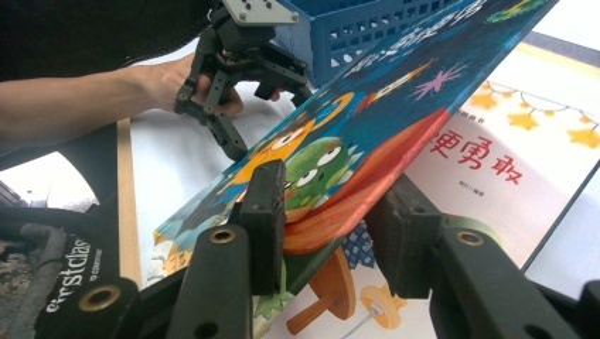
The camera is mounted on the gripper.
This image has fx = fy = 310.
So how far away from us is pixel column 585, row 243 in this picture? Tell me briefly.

Seen from the camera, pixel column 585, row 243 lies at a depth of 21 centimetres.

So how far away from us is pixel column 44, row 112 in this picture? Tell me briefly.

Seen from the camera, pixel column 44, row 112 lies at a depth of 36 centimetres.

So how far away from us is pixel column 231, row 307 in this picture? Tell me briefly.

Seen from the camera, pixel column 231, row 307 lies at a depth of 5 centimetres.

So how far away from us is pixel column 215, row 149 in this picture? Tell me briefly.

Seen from the camera, pixel column 215, row 149 lies at a depth of 34 centimetres.

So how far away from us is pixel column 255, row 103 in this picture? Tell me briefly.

Seen from the camera, pixel column 255, row 103 lies at a depth of 39 centimetres.

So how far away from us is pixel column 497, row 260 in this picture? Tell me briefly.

Seen from the camera, pixel column 497, row 260 lies at a depth of 6 centimetres.

